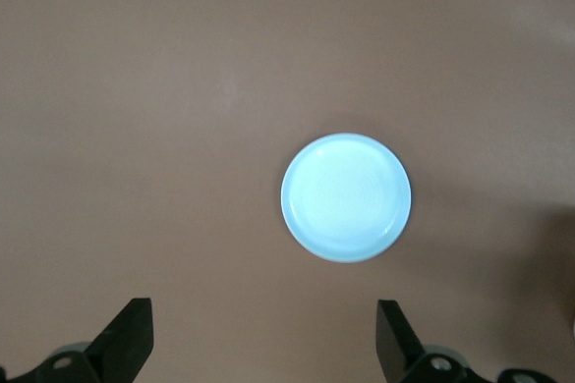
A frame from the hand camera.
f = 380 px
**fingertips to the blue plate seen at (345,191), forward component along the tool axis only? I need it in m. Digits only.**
0.396

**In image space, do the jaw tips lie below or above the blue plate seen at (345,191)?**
below

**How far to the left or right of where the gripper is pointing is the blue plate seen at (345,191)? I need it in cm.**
right: 9.3

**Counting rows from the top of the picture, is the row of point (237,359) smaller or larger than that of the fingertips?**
larger

